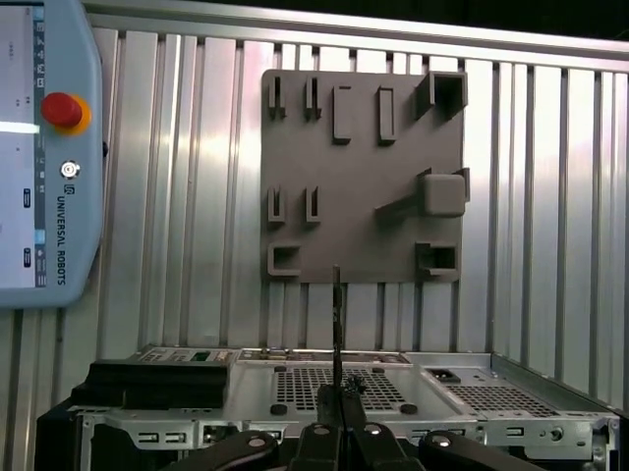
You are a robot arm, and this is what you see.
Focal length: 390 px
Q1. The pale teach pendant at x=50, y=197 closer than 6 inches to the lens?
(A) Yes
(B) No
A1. (B)

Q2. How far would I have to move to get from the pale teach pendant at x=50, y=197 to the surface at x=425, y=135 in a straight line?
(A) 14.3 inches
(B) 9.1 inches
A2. (A)

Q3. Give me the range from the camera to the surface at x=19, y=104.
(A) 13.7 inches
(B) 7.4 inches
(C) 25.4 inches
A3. (A)

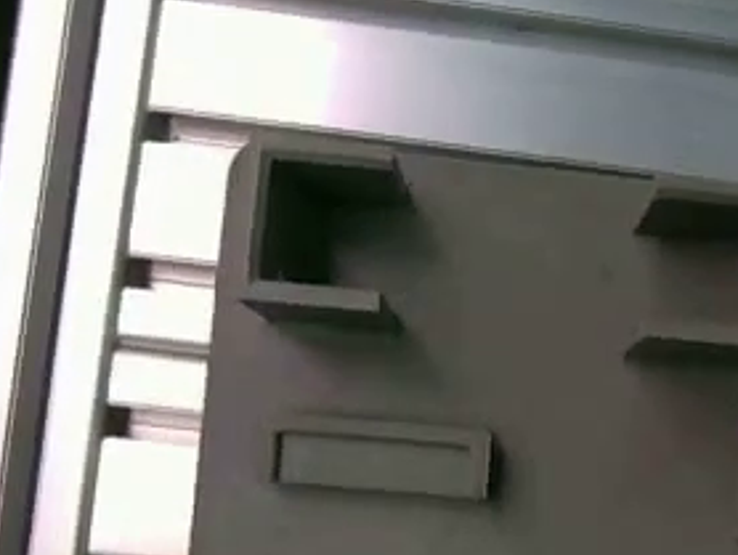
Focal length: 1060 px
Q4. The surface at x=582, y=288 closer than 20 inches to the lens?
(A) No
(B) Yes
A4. (B)

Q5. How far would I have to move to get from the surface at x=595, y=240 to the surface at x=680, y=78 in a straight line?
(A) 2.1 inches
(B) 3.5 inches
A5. (A)

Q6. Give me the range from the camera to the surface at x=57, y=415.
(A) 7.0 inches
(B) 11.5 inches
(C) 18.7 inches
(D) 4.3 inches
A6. (B)

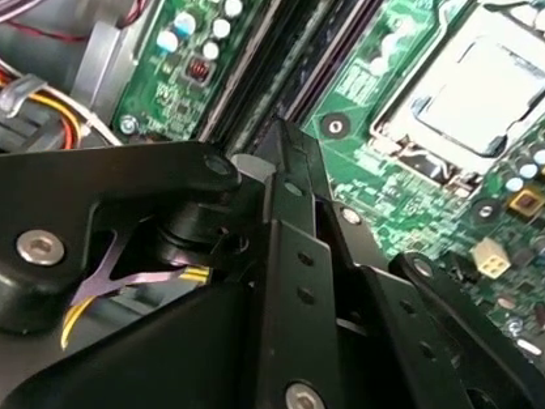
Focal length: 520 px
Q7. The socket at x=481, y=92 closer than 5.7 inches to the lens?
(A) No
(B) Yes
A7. (A)

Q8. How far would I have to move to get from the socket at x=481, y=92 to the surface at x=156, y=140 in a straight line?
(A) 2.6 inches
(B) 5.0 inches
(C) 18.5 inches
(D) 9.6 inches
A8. (B)

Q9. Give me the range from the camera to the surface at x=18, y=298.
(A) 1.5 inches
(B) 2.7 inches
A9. (B)

